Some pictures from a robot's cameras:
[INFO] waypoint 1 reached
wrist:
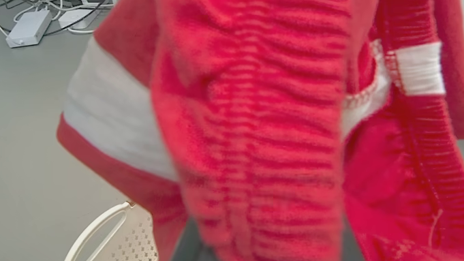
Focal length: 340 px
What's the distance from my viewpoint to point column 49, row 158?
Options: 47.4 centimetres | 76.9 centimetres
76.9 centimetres
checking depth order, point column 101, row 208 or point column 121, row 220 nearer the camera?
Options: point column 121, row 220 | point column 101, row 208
point column 121, row 220
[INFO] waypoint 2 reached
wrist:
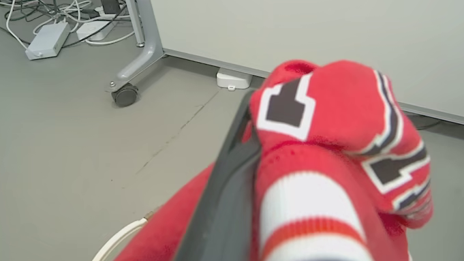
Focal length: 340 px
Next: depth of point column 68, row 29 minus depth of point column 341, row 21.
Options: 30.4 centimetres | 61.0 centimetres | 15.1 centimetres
61.0 centimetres
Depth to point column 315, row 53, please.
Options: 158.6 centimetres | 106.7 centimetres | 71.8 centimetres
71.8 centimetres
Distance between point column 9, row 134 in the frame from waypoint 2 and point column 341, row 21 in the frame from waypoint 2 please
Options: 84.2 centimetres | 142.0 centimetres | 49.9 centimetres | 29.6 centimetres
84.2 centimetres
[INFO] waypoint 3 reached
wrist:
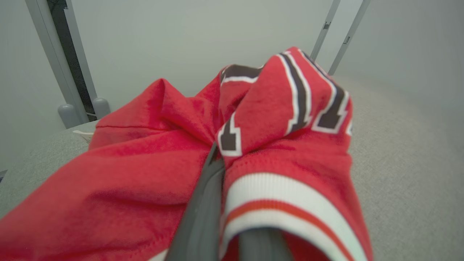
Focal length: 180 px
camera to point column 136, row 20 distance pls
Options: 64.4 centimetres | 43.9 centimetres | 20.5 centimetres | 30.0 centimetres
43.9 centimetres
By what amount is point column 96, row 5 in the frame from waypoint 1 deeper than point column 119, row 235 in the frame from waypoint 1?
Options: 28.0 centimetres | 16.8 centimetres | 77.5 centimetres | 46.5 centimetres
77.5 centimetres
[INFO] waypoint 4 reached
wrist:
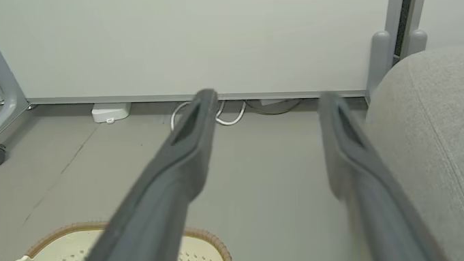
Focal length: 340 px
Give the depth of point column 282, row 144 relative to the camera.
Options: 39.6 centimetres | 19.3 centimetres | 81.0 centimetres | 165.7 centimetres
81.0 centimetres
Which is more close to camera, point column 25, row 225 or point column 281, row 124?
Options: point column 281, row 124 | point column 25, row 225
point column 25, row 225
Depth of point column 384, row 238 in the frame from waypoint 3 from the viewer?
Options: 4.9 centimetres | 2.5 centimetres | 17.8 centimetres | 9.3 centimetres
17.8 centimetres
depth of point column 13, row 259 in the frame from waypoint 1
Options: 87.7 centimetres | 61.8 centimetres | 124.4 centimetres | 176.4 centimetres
61.8 centimetres
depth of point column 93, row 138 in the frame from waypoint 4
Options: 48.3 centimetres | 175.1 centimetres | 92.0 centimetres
92.0 centimetres
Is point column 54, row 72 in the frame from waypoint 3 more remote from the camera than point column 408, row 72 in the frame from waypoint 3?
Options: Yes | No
No
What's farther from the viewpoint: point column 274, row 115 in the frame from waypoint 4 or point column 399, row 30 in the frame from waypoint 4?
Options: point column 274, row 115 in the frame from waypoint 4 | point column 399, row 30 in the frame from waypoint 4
point column 274, row 115 in the frame from waypoint 4
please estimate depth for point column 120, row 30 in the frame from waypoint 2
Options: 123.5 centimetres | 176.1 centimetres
123.5 centimetres
